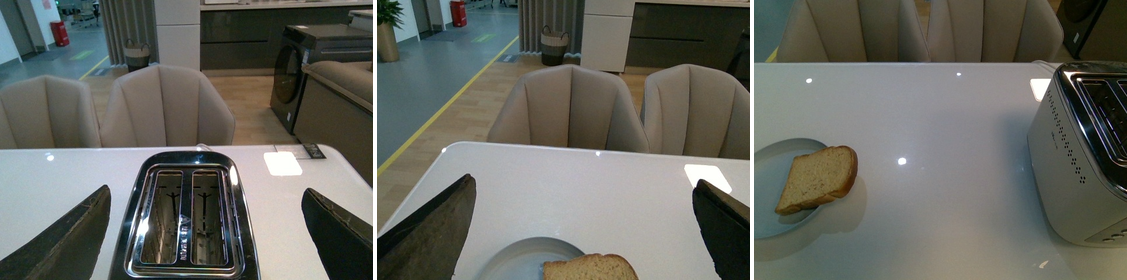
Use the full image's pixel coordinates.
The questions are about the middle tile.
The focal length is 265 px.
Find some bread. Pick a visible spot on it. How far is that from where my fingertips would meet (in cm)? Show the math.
Where the fingertips would meet: at (582, 185), depth ≈ 10.2 cm
Bread: at (592, 270), depth ≈ 38.6 cm
Ahead = object depth - fingertip depth = 38.6 - 10.2 = 28.4 cm
Right of the fingertips ≈ 4.0 cm
Down from the fingertips ≈ 18.6 cm
Straight-line distance = sqrt(ahead^2 + right^2 + down^2) = sqrt(28.4^2 + 4.0^2 + 18.6^2) = 34.2 cm
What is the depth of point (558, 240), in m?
0.45
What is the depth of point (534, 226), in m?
0.51
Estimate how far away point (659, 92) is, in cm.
81.2
